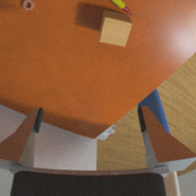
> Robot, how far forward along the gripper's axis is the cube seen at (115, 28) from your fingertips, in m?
0.116 m
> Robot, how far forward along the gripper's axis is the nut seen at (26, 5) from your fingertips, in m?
0.152 m
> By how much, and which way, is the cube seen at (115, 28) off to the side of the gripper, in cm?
Right 3.0 cm
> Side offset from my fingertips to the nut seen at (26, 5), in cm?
Left 10.1 cm
